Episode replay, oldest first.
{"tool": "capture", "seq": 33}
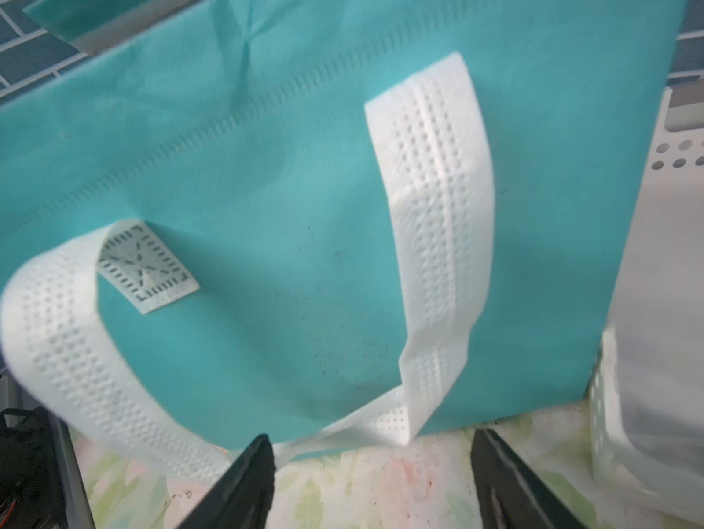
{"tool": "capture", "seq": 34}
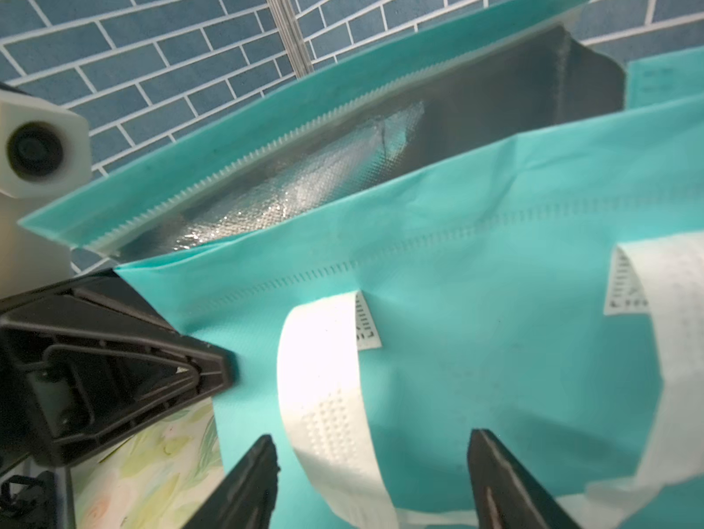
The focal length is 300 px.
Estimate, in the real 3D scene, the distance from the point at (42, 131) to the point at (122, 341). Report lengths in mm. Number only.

77

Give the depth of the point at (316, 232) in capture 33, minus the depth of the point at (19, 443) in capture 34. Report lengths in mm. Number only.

-20

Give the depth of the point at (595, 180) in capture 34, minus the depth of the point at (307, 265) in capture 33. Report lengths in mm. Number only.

-35

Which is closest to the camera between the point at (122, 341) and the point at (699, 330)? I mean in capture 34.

point at (699, 330)

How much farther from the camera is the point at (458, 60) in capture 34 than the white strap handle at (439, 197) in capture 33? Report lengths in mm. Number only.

46

